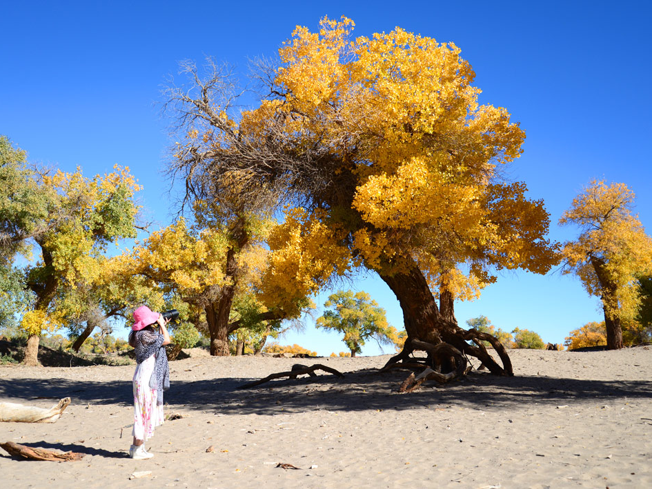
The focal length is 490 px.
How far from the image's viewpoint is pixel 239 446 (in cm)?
704

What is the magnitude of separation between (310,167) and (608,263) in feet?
64.6

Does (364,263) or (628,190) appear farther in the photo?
(628,190)

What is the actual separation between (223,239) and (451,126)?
11769 millimetres

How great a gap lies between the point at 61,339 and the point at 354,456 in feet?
141

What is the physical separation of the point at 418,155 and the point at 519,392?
219 inches

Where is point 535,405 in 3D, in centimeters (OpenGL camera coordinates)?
(384, -295, -915)

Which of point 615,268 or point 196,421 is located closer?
point 196,421

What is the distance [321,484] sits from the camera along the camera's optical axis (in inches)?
202

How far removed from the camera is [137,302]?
22228mm

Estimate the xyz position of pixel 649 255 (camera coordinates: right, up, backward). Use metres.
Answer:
(16.03, -0.54, -24.73)

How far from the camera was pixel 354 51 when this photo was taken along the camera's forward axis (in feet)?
39.7

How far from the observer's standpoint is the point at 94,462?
638 centimetres

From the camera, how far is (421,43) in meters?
11.4

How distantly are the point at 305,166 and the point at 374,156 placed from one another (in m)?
1.69

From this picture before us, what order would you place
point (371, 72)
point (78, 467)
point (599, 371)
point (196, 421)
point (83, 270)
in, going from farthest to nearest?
1. point (83, 270)
2. point (599, 371)
3. point (371, 72)
4. point (196, 421)
5. point (78, 467)

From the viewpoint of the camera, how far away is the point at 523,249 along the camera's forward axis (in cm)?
1193

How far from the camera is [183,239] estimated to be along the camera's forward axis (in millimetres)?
20789

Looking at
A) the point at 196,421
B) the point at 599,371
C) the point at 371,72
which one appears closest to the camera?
the point at 196,421

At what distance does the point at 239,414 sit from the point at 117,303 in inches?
611

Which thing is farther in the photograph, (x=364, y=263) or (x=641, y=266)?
(x=641, y=266)

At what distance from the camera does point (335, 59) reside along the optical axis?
11.8 metres

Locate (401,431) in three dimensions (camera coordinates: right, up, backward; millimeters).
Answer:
(1147, -2854, -7573)
